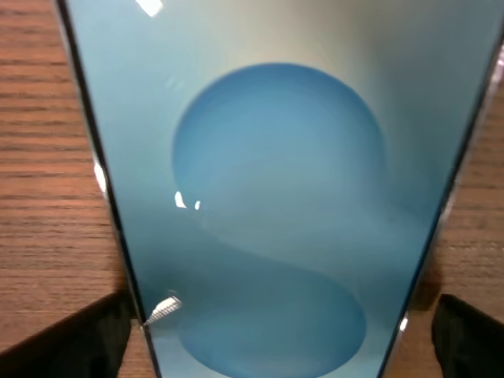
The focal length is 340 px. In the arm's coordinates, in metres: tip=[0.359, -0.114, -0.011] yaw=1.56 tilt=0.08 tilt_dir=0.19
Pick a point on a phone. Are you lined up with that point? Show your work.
Phone: pixel (284, 111)
Where the gripper would land: (282, 310)
Gap right in the picture ≈ -0.001 m
Gap up in the picture ≈ 0.057 m
Picture right, in the arm's axes = (cos(yaw), sin(yaw)) = (cos(1.56), sin(1.56)) = (0.011, 1.000)
Picture up, in the arm's axes = (-sin(yaw), cos(yaw)) = (-1.000, 0.011)
Move = gap right × picture right + gap up × picture up = -0.001 × (0.011, 1.000) + 0.057 × (-1.000, 0.011) = (-0.057, 0.000) m
Goal = tip + move = (0.359, -0.114) + (-0.057, 0.000) = (0.302, -0.114) m
Length of the move = √((-0.057)² + 0.000²) = 0.057 m
Lined up (within 0.02 m)? 0.057 ≥ 0.02, so no
